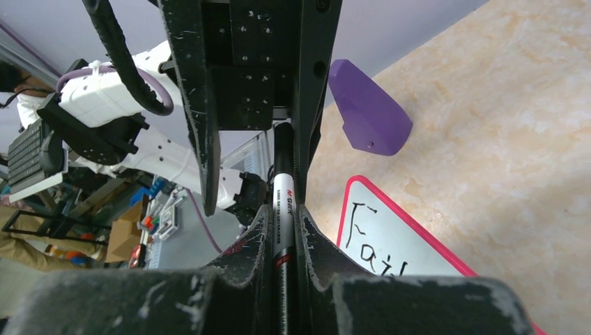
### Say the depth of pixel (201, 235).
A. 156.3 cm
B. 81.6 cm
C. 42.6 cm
B.

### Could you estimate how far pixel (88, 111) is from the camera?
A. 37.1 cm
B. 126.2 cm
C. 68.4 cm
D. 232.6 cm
A.

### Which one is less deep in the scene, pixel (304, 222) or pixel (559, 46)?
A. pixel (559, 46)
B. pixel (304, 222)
B.

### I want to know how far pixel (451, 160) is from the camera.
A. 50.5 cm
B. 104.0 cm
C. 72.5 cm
A.

